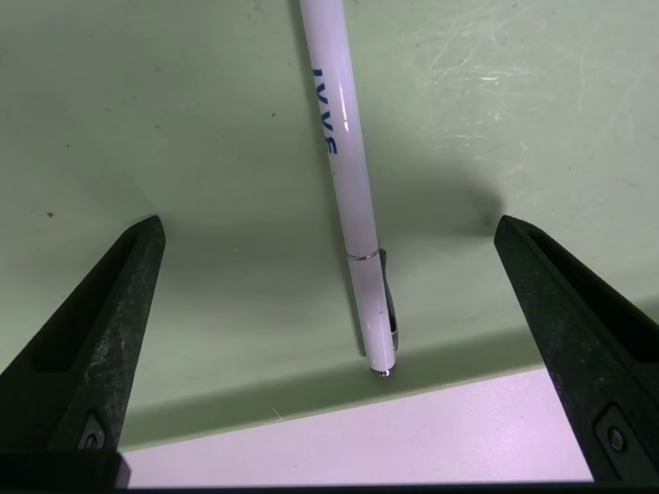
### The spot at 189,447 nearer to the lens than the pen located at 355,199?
No.

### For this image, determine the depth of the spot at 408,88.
Its depth is about 11.0 centimetres.

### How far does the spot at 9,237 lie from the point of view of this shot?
Close to 11.9 centimetres.

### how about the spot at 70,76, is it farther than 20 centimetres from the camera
No.

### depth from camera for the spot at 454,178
It's 12.3 centimetres away.

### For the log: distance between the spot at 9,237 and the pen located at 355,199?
That's roughly 9.9 centimetres.

